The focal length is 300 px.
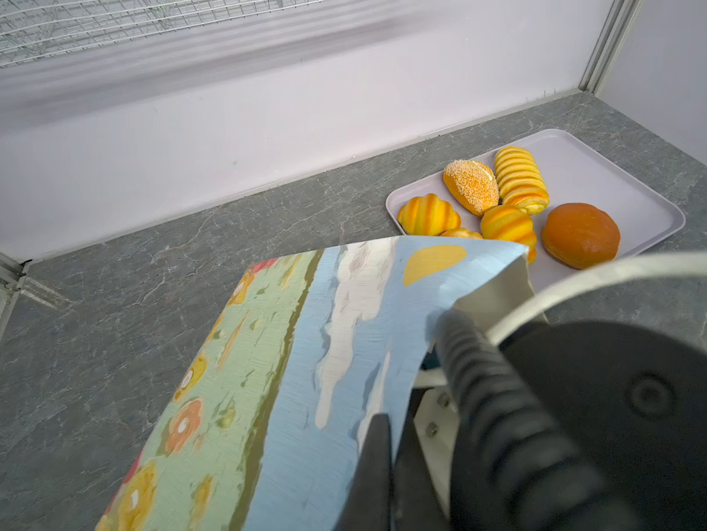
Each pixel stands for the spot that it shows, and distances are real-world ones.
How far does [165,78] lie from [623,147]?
0.761 m

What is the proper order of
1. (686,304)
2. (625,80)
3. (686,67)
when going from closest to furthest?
(686,304) → (686,67) → (625,80)

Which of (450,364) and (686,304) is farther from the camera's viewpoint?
(686,304)

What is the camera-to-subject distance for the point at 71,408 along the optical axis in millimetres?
393

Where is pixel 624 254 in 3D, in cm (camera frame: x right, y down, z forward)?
(38.1, -1.5, 37.8)

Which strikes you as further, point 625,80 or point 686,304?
point 625,80

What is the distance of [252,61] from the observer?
457 millimetres

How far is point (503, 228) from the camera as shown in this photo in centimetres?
37.8

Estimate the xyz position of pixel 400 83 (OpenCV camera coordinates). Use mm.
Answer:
(89, -309, 534)

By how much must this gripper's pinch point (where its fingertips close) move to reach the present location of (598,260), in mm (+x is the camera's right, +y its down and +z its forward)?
(308, -56, 259)

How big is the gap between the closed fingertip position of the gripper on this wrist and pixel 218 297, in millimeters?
406

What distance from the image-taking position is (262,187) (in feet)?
1.872

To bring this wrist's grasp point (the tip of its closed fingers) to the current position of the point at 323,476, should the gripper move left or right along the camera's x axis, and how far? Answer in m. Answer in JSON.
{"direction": "left", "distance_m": 0.019}

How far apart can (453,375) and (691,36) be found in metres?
0.779

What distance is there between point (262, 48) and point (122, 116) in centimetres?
21.9

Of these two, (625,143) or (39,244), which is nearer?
(625,143)

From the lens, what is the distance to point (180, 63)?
43.7 cm

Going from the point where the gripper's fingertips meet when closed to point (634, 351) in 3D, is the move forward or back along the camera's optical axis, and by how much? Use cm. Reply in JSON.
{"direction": "back", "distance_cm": 4.9}

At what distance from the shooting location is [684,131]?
18.66 inches

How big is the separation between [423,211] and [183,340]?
36.0 centimetres

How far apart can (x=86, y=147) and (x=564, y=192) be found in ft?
2.401

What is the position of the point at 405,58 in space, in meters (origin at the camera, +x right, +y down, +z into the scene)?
(0.093, -0.336, 0.507)

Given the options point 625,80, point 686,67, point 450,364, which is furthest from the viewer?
point 625,80

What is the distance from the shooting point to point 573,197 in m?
0.445

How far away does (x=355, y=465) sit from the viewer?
3.79 inches

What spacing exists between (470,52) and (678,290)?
485 mm

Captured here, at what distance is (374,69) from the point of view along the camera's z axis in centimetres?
50.6
